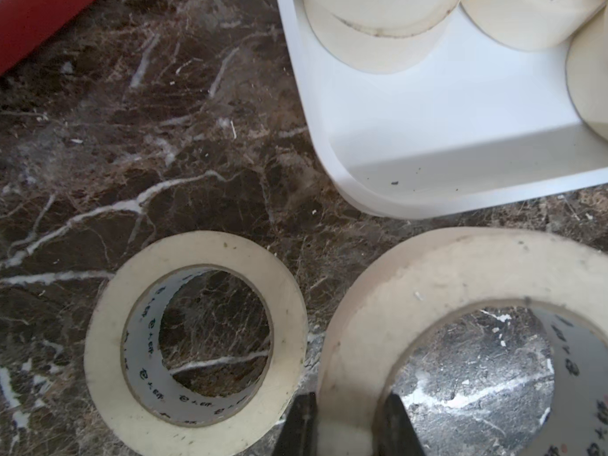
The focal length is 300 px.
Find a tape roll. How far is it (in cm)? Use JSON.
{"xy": [180, 427], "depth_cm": 15.7}
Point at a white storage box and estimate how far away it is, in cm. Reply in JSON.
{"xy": [462, 133], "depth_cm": 22.8}
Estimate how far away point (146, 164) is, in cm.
20.4
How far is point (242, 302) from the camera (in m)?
0.200
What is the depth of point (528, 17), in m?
0.221
